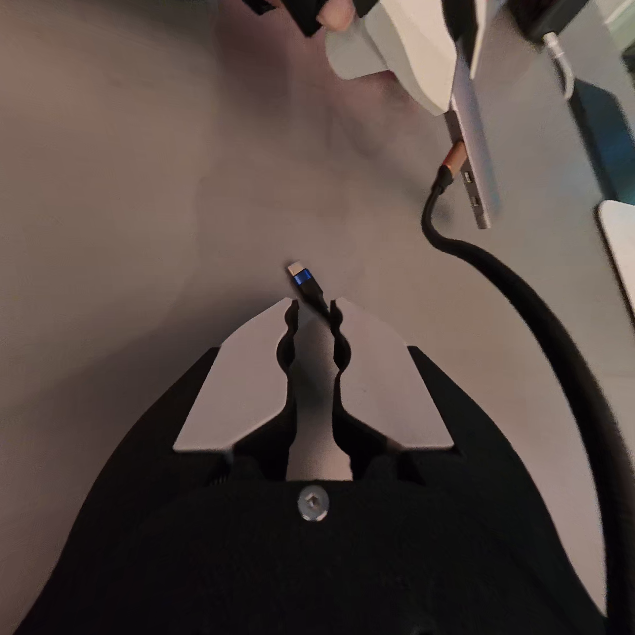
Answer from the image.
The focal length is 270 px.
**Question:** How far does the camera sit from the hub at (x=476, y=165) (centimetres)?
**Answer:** 15.2 centimeters

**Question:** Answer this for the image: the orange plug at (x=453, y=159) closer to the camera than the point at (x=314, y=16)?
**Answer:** no

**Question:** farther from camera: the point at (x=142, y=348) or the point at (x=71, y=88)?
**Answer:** the point at (x=71, y=88)

